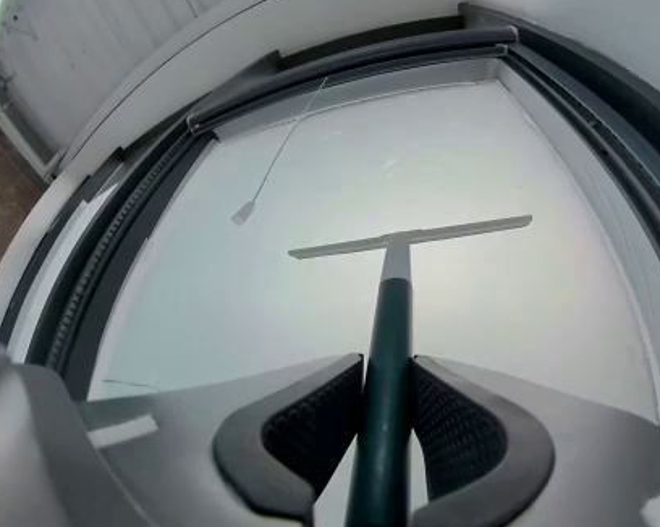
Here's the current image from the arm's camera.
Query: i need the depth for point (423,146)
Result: Approximately 0.315 metres.
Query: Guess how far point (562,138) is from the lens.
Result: Looks like 0.189 metres.
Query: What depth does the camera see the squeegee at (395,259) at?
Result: Close to 0.149 metres.
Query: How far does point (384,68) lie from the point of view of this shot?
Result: I'd estimate 0.385 metres.
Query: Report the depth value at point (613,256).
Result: Maybe 0.131 metres.
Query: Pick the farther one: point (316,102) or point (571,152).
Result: I'd go with point (316,102).
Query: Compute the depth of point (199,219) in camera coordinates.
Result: Close to 0.453 metres.
